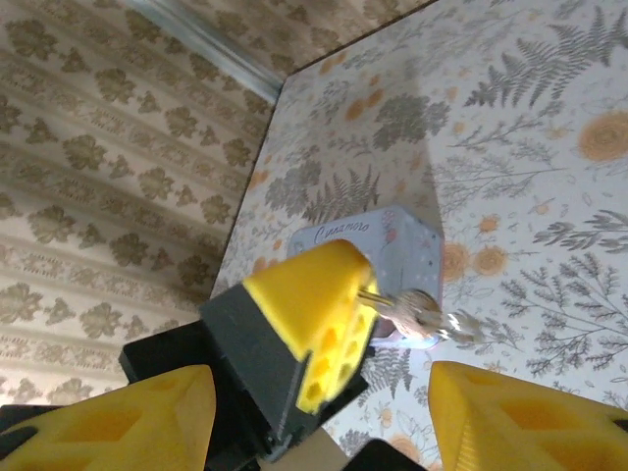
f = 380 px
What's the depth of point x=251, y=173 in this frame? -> 90.3 centimetres.
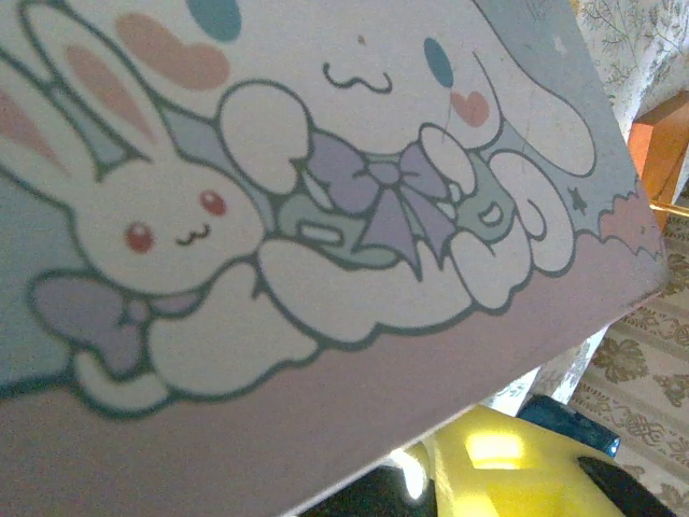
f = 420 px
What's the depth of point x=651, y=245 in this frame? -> 9.3 centimetres.
